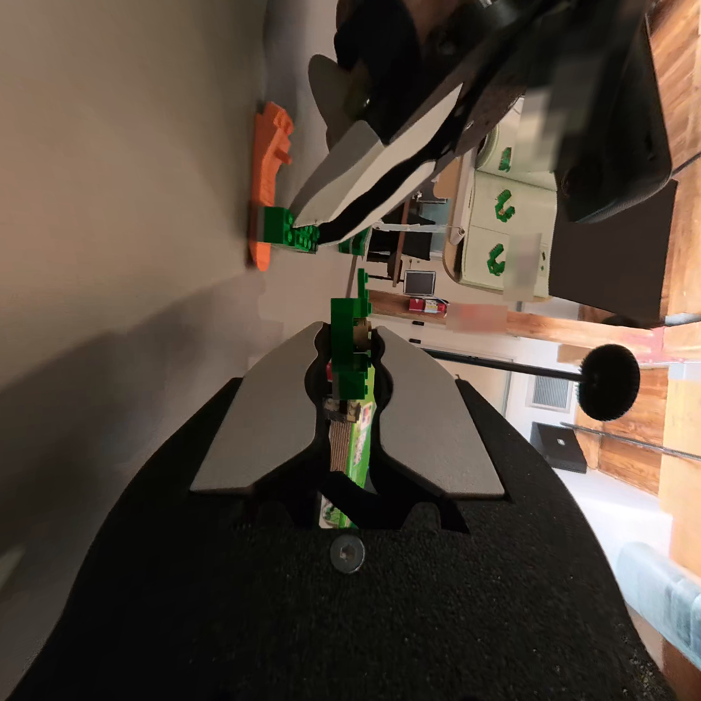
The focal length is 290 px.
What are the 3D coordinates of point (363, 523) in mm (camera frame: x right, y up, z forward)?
(5, -65, 111)

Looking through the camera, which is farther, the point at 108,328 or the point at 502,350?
the point at 502,350

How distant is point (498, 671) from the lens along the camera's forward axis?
3.8 centimetres

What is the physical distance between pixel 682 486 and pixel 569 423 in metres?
1.294

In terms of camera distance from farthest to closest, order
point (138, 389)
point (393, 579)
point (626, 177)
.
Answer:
point (626, 177), point (138, 389), point (393, 579)

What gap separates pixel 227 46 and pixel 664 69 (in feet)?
19.254

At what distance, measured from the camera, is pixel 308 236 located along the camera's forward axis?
0.165 metres

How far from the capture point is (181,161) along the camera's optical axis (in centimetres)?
9.6

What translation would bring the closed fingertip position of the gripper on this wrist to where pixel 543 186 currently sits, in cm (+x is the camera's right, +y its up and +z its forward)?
(34.1, 28.1, 37.6)

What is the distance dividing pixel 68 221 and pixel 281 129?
0.107m

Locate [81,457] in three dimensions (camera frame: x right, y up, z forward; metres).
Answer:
(-0.072, -0.029, 0.079)

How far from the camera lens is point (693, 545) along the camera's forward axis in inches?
88.25

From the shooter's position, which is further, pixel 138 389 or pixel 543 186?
pixel 543 186

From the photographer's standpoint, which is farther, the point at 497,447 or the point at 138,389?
the point at 138,389

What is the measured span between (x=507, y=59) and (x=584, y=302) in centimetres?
56.9

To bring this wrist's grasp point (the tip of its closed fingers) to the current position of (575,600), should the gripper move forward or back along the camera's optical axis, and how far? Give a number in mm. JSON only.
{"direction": "back", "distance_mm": 96}

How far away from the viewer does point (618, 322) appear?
324.6 centimetres

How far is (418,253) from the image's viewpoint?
9.119 ft

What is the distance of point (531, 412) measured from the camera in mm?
3661

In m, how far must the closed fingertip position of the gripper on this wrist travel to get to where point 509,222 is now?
0.507

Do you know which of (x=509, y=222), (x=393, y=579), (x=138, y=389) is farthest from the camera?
(x=509, y=222)

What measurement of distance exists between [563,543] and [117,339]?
0.383 ft

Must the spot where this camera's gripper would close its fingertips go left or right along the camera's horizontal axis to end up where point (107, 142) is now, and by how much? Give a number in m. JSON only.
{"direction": "left", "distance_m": 0.060}

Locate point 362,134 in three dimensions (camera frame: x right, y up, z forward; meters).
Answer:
(0.005, 0.090, 0.122)

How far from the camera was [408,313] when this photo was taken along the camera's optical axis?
259.9cm

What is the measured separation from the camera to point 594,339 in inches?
96.11

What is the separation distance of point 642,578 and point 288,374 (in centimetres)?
332.4
